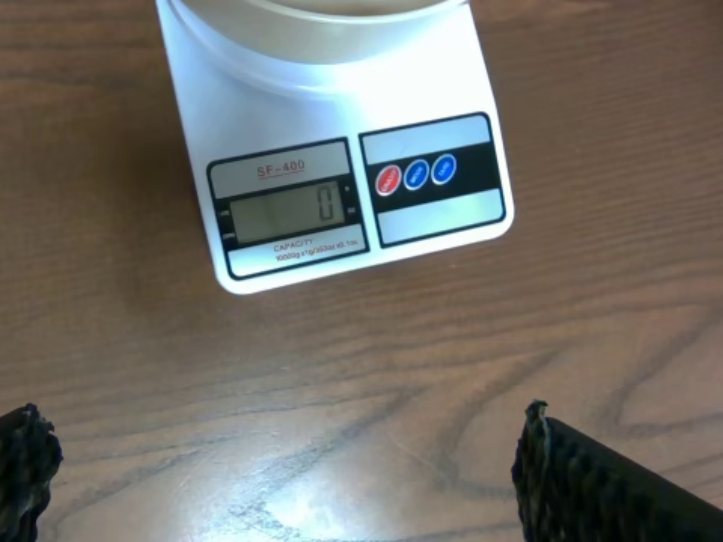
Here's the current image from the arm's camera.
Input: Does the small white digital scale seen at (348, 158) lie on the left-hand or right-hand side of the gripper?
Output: Right.
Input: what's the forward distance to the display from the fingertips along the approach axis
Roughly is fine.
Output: 14 cm.
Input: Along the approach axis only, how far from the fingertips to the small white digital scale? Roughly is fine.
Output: 16 cm.
